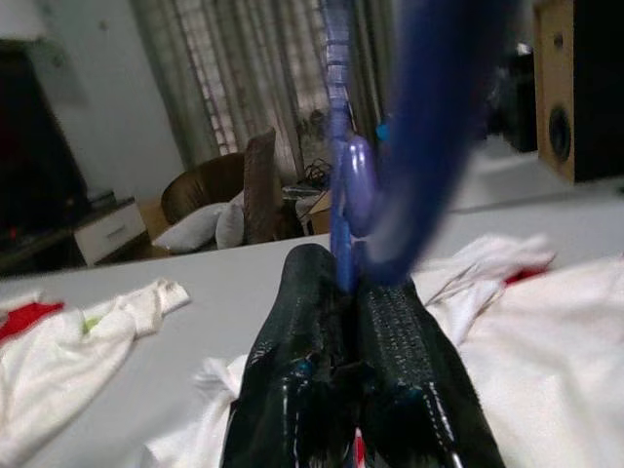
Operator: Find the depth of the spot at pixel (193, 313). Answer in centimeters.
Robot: 61.0 cm
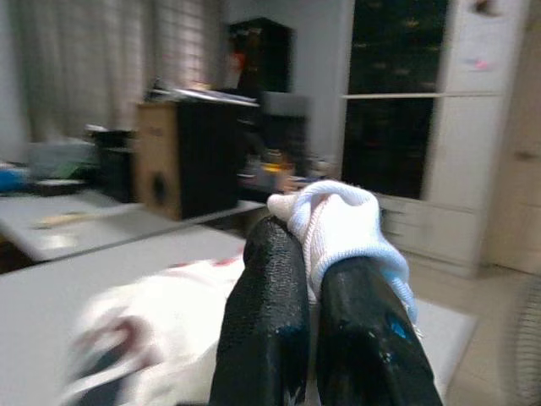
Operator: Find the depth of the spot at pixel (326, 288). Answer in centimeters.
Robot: 6.5 cm
